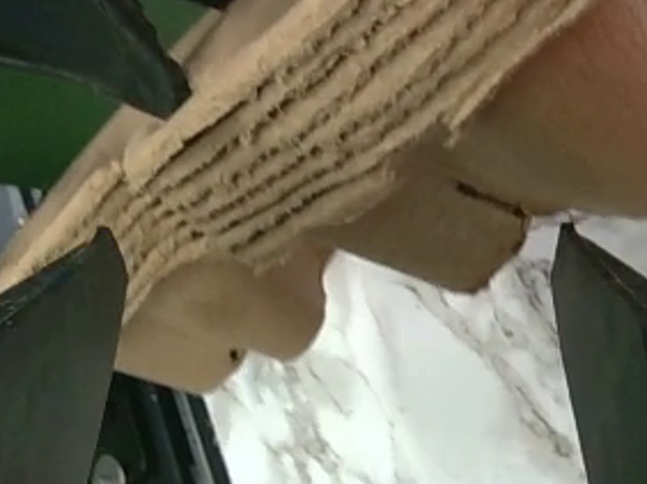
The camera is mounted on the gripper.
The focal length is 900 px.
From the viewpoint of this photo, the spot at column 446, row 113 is 11.5 cm away.
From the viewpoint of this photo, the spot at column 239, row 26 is 17.5 cm away.
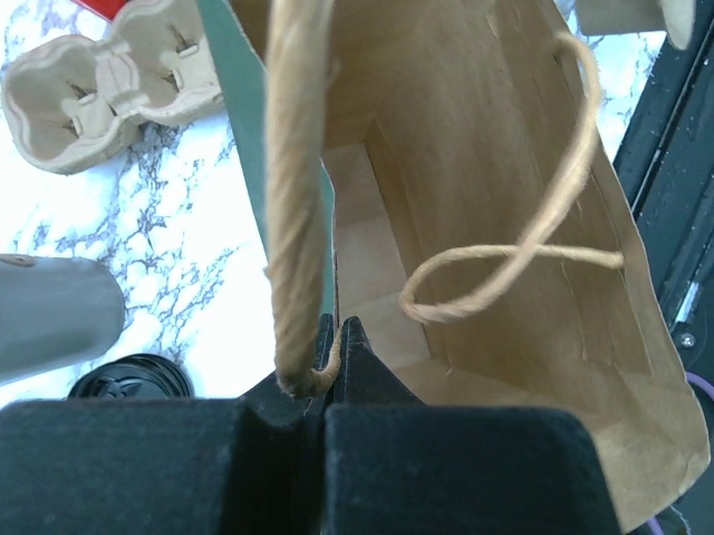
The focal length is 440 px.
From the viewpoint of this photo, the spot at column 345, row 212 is 36.8 cm away.
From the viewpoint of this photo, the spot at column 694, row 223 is 37.0 cm away.
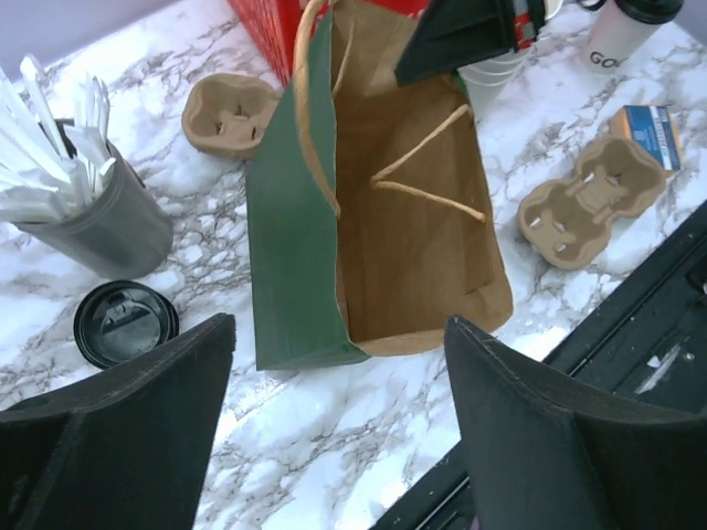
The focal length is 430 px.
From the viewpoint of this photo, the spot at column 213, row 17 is 63.0 cm away.
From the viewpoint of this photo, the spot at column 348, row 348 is 23.2 cm away.
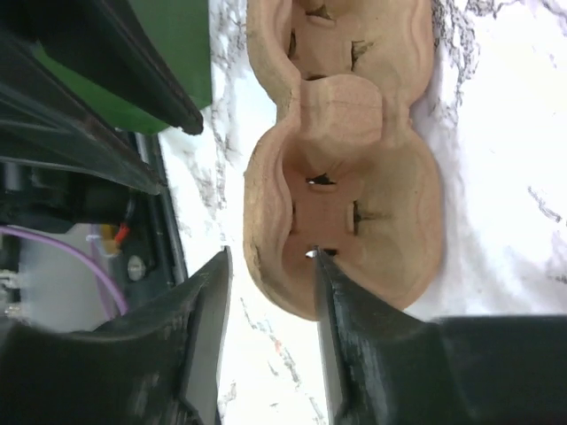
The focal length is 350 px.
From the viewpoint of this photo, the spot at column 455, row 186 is 20.1 cm away.
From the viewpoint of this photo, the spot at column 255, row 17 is 16.7 cm away.
